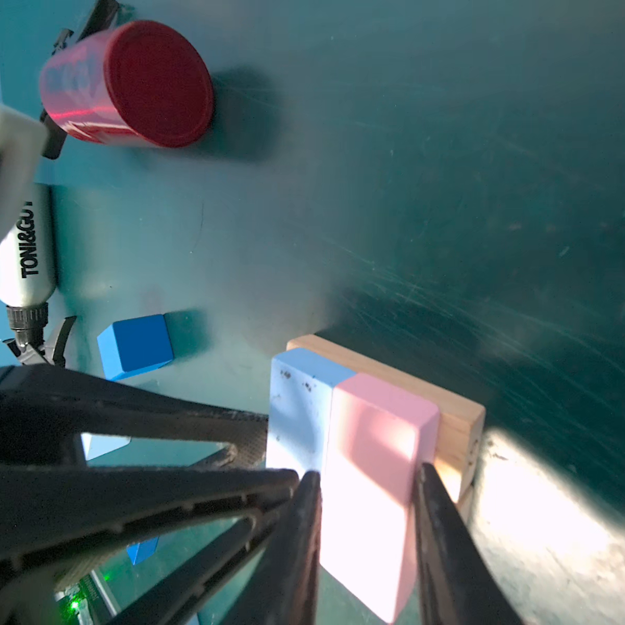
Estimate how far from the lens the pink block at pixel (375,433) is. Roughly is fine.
About 10 cm
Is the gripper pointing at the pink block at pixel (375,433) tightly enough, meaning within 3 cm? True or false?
True
